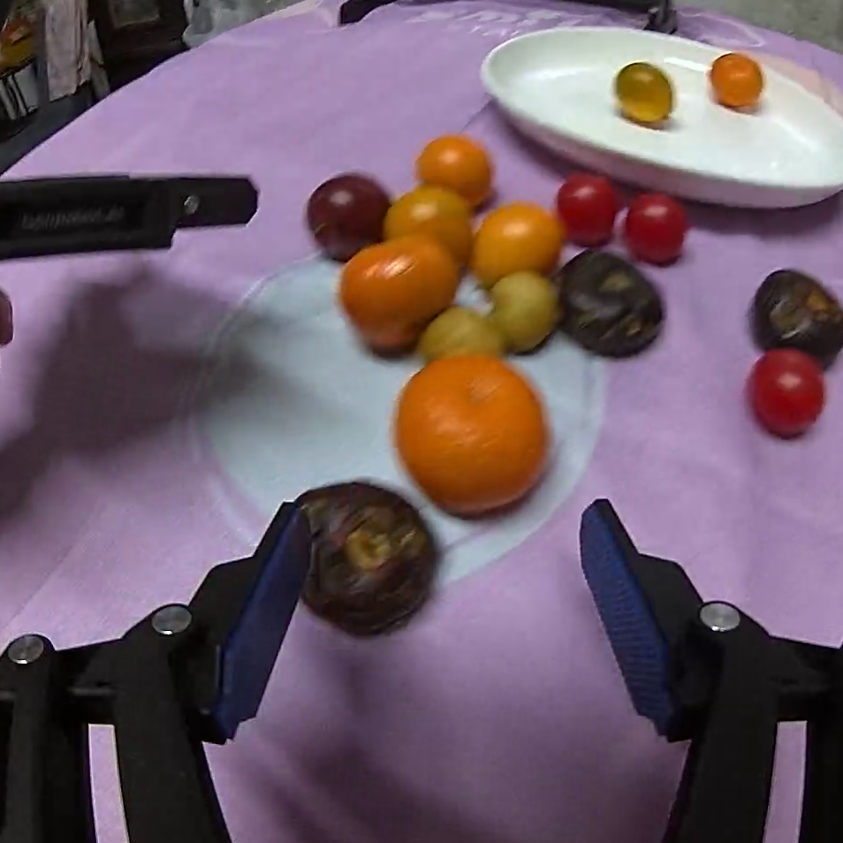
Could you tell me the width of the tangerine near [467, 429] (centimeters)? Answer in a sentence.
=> To grasp the tangerine near [467, 429], the gripper must open about 4.1 cm.
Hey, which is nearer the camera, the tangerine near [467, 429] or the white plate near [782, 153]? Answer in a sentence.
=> Out of the tangerine near [467, 429] and the white plate near [782, 153], closest to the camera is the tangerine.
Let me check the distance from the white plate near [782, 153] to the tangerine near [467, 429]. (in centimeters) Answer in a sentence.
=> The distance from the white plate near [782, 153] to the tangerine near [467, 429] is 30.7 cm.
